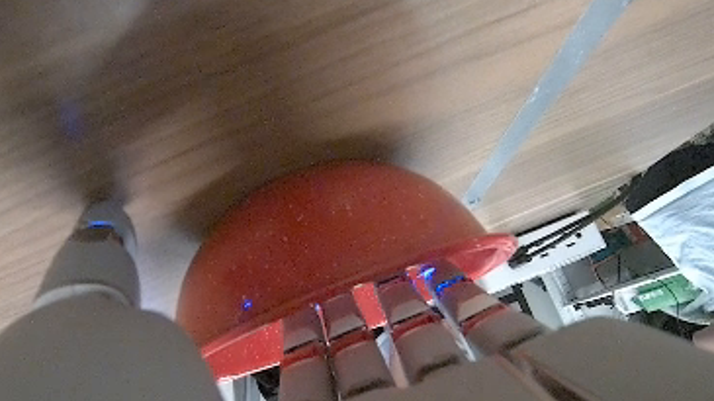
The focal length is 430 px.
### Tell me how far into the scene the point at x=249, y=100 sits, measured from the camera. Tell me briefly.
The point at x=249, y=100 appears at a camera distance of 4.9 inches.

### Tell me how far into the scene the point at x=214, y=308 sits, measured from the camera. Tell me briefly.
The point at x=214, y=308 appears at a camera distance of 5.1 inches.

### Tell me how far into the scene the point at x=44, y=12 sits, measured from the camera. Tell me briefly.
The point at x=44, y=12 appears at a camera distance of 3.1 inches.

### Tell me how far into the scene the point at x=701, y=34 sits, measured from the camera. Tell me briefly.
The point at x=701, y=34 appears at a camera distance of 9.0 inches.

### Tell me how far into the scene the point at x=57, y=186 sits, measured from the camera. Tell me briefly.
The point at x=57, y=186 appears at a camera distance of 4.6 inches.

